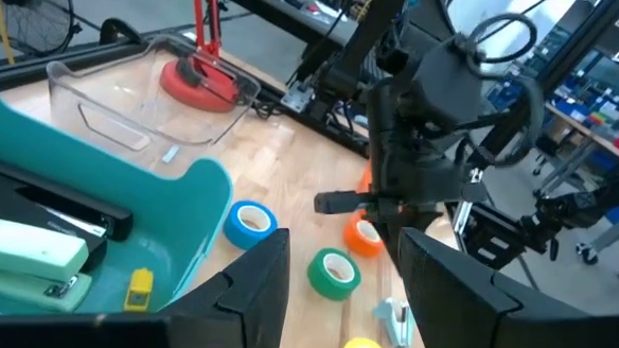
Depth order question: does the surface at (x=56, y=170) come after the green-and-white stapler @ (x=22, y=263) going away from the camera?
Yep.

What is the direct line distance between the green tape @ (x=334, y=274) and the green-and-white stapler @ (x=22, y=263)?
I get 29.4 centimeters.

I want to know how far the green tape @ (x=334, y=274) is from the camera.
Estimated at 41.0 centimeters.

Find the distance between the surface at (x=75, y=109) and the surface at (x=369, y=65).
About 52.6 centimeters apart.

